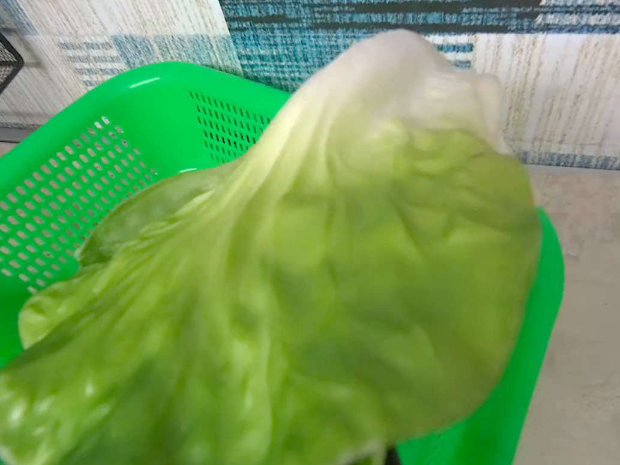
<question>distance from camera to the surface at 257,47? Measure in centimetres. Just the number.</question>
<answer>36.1</answer>
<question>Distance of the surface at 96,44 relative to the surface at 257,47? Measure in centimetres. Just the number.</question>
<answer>17.5</answer>
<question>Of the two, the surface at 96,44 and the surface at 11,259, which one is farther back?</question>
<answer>surface at 96,44</answer>
